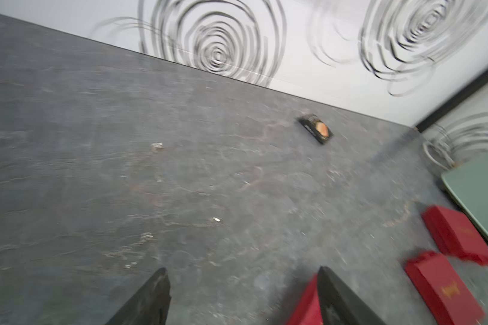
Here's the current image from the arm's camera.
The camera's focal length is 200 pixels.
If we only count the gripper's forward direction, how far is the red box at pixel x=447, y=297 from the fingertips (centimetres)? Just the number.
11.3

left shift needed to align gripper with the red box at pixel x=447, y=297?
No.

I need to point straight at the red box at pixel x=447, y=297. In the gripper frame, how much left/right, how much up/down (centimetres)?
right: 29.6, down: 20.9

